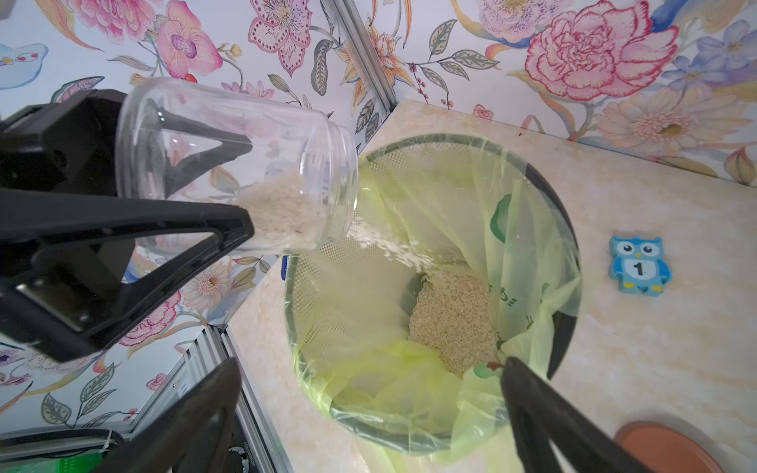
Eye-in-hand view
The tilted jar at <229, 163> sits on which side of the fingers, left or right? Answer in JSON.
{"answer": "left"}

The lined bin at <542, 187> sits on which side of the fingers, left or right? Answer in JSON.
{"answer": "right"}

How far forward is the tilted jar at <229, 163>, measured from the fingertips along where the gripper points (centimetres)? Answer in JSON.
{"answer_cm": 5.1}

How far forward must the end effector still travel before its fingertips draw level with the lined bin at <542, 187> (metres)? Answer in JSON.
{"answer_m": 0.113}

